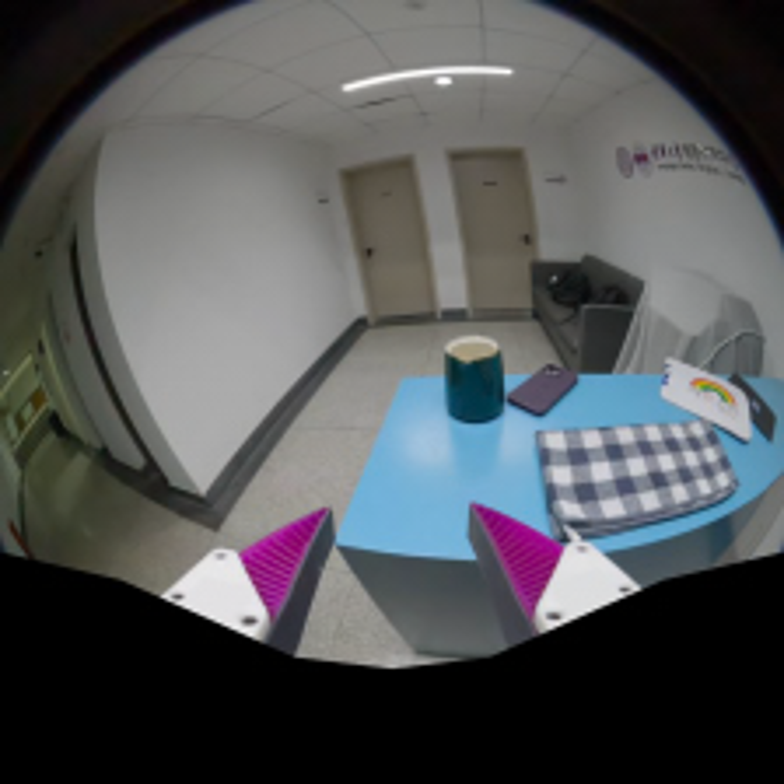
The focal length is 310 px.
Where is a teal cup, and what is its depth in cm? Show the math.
Position in the image: (470, 376)
Endpoints: (446, 379), (502, 379)
Apparent size = 502 - 446 = 56 px
True size ≈ 9.1 cm
Distance from the camera = focal length · true size / apparent size = 310 · 9.1 / 56 = 50.4 cm
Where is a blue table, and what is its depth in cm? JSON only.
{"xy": [439, 474], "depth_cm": 42.2}
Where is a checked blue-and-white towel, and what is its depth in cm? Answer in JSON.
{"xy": [635, 474], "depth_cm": 30.7}
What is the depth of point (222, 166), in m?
1.51
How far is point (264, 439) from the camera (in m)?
2.09
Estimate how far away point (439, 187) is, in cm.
298.3
